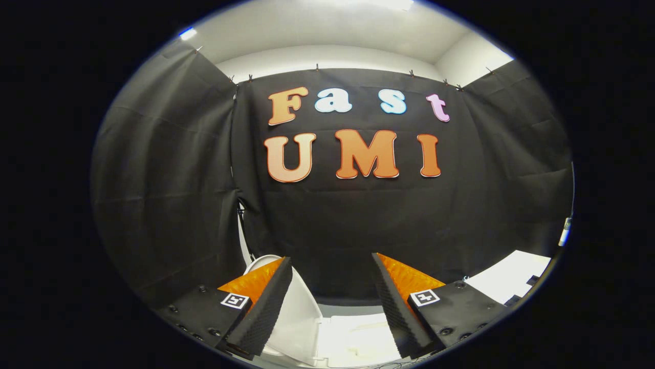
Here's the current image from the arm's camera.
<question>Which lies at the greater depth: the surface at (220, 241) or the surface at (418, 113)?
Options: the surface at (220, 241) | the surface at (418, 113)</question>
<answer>the surface at (418, 113)</answer>
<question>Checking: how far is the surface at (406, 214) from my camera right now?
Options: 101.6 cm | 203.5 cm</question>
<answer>101.6 cm</answer>
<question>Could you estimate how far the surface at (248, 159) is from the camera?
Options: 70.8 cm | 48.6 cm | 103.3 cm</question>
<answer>103.3 cm</answer>
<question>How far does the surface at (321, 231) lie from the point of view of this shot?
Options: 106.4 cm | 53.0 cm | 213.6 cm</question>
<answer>106.4 cm</answer>
